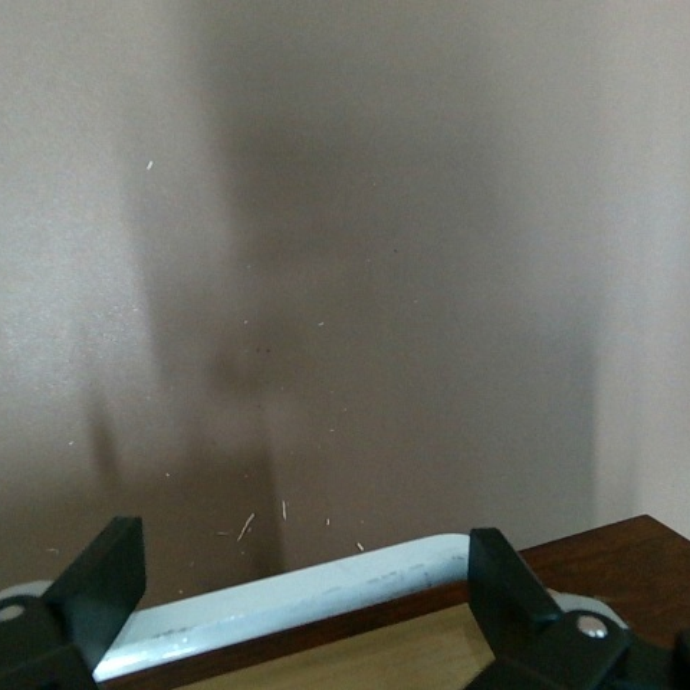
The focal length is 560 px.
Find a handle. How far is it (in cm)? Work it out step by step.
Position in the image: (301, 594)
Edge pixels: (111, 649), (468, 549)
Size in pixels = sqrt((468 - 111)**2 + (649 - 549)**2) = 371 px
Real size ~ 8.9 cm
Depth = focal length * real size / size in pixels = 560 * 8.9 / 371 = 13.4 cm
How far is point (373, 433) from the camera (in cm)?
29.1
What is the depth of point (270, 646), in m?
0.145
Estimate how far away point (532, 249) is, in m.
0.288
